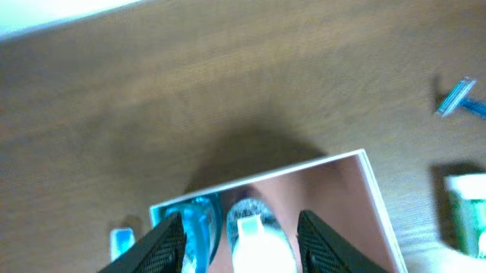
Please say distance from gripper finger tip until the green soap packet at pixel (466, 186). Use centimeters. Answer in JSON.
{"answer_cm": 29.5}

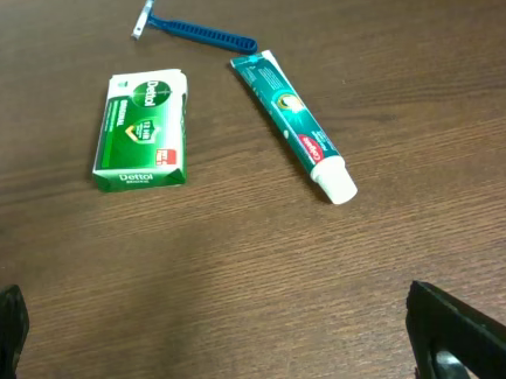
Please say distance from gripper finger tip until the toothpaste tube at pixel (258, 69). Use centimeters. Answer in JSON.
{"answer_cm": 22.9}

